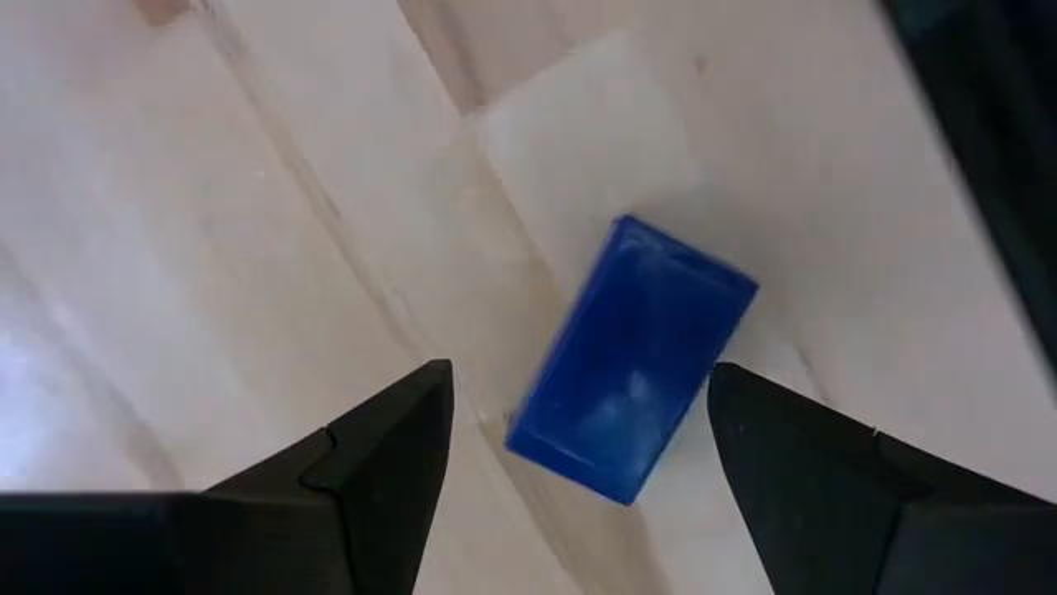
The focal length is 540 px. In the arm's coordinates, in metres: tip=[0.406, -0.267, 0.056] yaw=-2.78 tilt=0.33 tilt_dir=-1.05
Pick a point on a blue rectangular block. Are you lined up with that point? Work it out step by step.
Blue rectangular block: pixel (630, 357)
Going straight down, the gripper lands at: (579, 380)
Error right in the picture ≈ 0.012 m
Error up in the picture ≈ 0.005 m
Picture right, in the arm's axes = (cos(yaw), sin(yaw)) = (cos(-2.78), sin(-2.78)) = (-0.935, -0.354)
Picture up, in the arm's axes = (-sin(yaw), cos(yaw)) = (0.354, -0.935)
Move = error right × picture right + error up × picture up = 0.012 × (-0.935, -0.354) + 0.005 × (0.354, -0.935) = (-0.009, -0.009) m
Goal = tip + move = (0.406, -0.267) + (-0.009, -0.009) = (0.397, -0.276) m
Distance to move = √((-0.009)² + (-0.009)²) = 0.013 m
Lined up (within 0.02 m)? 0.013 < 0.02, so yes
